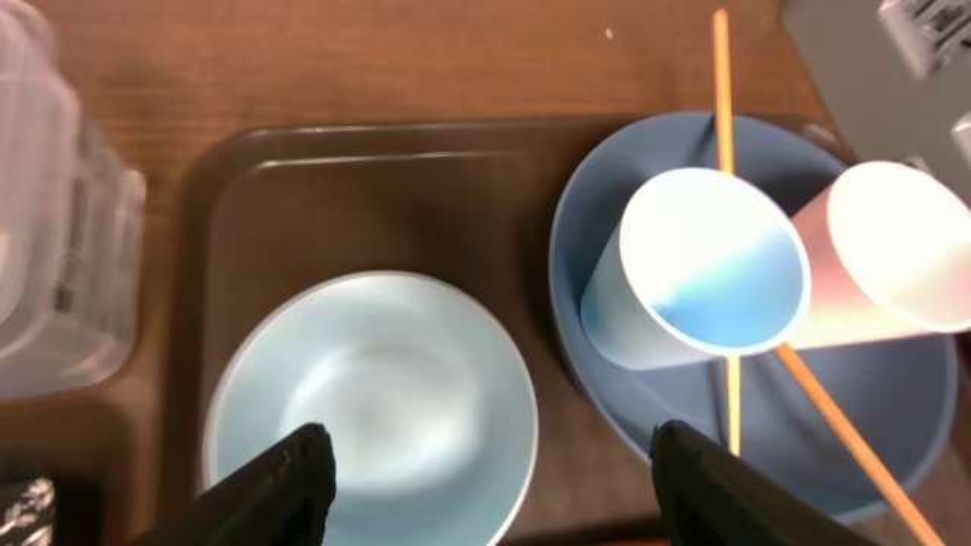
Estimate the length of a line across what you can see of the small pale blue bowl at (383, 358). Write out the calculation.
Actual span: about 13.8 cm
Opposite edges: (210, 408), (536, 408)
Span in the image = 536 - 210 = 326 px
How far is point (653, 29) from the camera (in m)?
0.359
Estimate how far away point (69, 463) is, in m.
0.206
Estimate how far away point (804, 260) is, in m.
0.192
